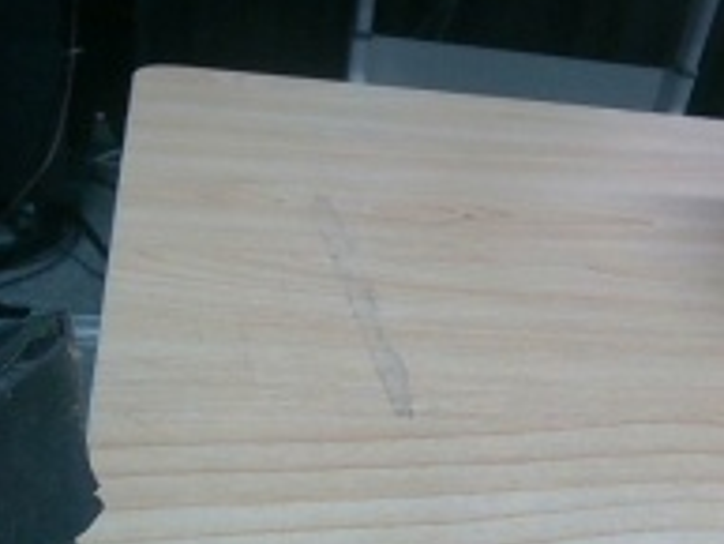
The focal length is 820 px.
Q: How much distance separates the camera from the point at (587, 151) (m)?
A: I'd say 0.471 meters.
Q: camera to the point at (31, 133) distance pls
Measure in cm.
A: Somewhere near 119.6 centimeters.
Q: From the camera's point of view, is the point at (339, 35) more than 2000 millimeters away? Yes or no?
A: no
